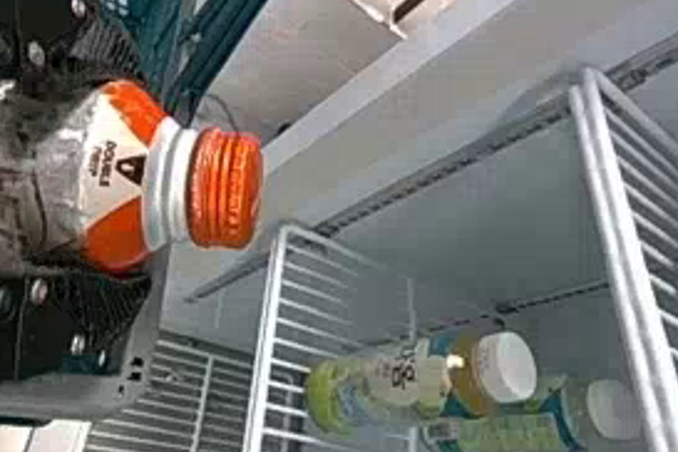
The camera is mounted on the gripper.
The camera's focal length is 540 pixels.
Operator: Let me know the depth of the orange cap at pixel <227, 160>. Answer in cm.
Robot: Approximately 16.9 cm.
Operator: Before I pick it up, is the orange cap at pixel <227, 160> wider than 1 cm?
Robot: yes
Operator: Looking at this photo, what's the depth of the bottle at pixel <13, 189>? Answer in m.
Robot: Around 0.148 m.
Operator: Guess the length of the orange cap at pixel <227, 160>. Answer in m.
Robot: It's about 0.036 m long.
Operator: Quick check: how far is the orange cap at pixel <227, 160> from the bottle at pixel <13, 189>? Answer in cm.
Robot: About 6.0 cm apart.
